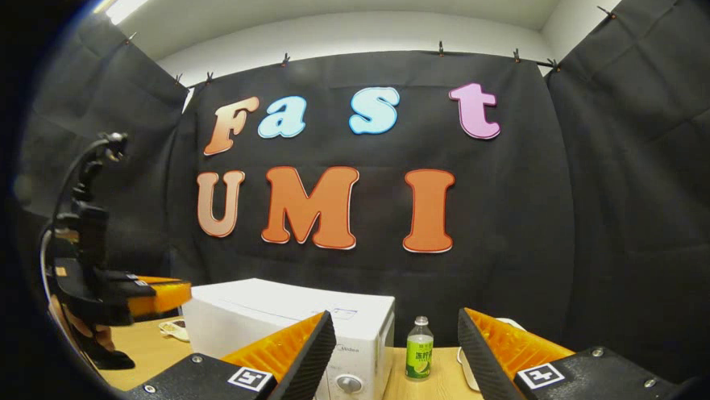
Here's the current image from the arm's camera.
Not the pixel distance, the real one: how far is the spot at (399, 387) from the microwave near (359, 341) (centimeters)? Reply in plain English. Measured point to point, the spot at (399, 387) and the microwave near (359, 341) are 31.2 cm apart.
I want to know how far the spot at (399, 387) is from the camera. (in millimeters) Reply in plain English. The camera sees the spot at (399, 387) at a depth of 453 mm.
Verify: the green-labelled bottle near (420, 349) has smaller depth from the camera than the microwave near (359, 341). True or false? false
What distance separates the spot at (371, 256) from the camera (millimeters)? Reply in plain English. Looking through the camera, the spot at (371, 256) is about 808 mm away.
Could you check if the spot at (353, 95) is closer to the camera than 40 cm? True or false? false
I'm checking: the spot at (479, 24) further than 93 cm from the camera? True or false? true
